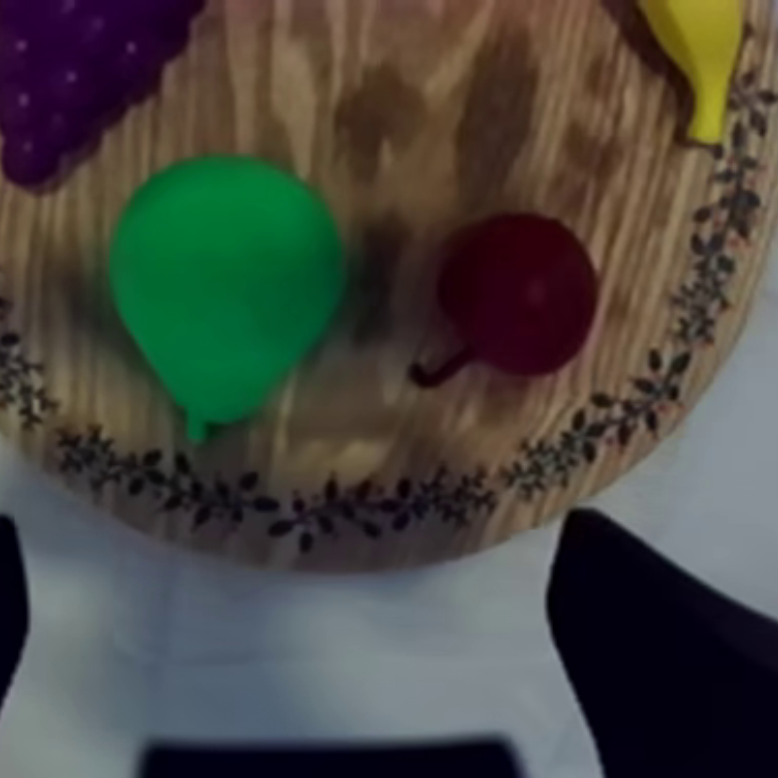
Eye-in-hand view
Q1. Looking at the pear seen at x=228, y=263, how wide is it? Reply in plain English.
A1. About 6.6 cm across.

Q2. Depth estimate for the pear seen at x=228, y=263, please. Reply in plain English.
A2. Looks like 21.5 cm.

